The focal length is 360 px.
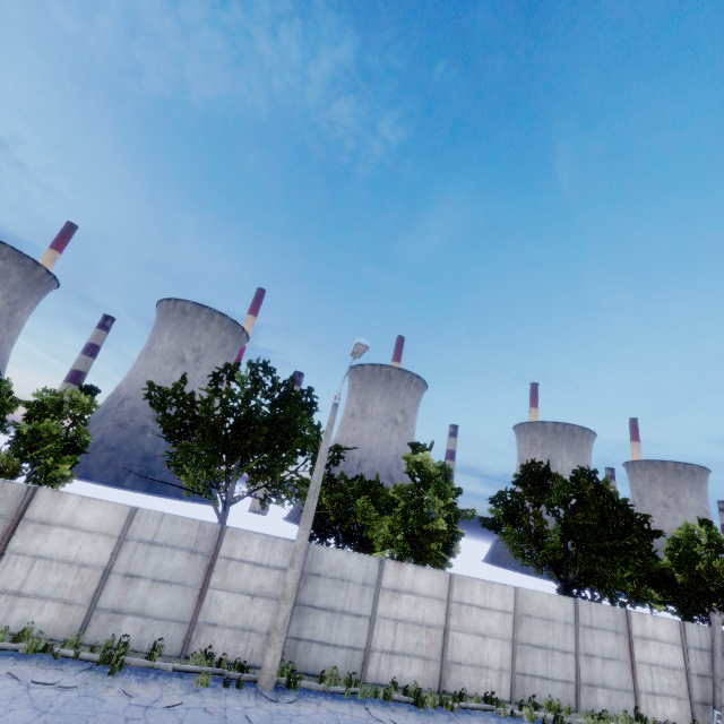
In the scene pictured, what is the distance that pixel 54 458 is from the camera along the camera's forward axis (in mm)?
15867

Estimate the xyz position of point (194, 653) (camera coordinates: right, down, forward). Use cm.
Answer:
(-504, 873, 1085)

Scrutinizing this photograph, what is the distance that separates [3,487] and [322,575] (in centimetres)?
1026

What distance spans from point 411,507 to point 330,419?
249 inches

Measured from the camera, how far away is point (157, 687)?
9.22 m

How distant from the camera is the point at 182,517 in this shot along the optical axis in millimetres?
12055

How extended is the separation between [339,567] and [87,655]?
7326 millimetres

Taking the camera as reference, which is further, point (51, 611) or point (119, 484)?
point (119, 484)

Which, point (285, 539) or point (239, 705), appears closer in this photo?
point (239, 705)

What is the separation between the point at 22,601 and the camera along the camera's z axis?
1031 centimetres

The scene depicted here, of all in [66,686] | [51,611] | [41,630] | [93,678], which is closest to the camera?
[66,686]

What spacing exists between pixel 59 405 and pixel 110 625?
1027 cm

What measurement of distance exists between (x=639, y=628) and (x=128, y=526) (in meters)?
20.8

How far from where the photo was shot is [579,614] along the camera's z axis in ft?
49.5

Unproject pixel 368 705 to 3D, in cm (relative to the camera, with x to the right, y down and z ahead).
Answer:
(18, 1003, 1058)

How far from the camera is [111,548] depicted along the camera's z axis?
11.3m

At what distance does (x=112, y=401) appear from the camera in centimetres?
7962

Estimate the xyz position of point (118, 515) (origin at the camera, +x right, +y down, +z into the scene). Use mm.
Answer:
(-7792, 4899, 11570)

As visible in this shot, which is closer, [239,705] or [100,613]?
[239,705]

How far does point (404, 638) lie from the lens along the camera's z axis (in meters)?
12.8

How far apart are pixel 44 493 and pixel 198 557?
5.08 metres

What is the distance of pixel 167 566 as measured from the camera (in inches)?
454

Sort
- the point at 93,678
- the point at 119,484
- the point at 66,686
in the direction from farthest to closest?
the point at 119,484 > the point at 93,678 > the point at 66,686
